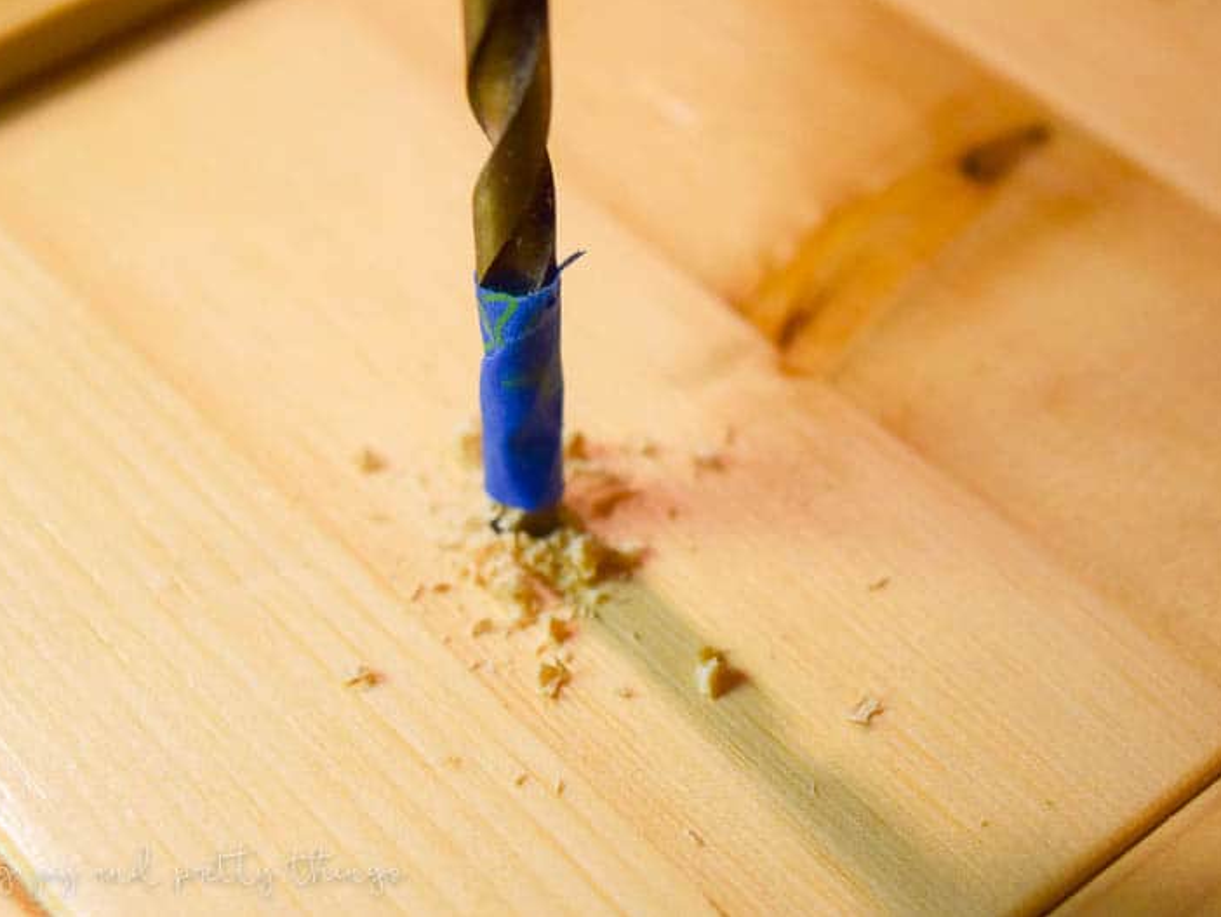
Query: How wide is the blue painter's tape from the gripper's point of view?
Result: 8 mm
Query: How far is the blue painter's tape from where the picture was taken?
A: 221 mm
B: 47 mm
C: 102 mm
D: 480 mm
Result: A
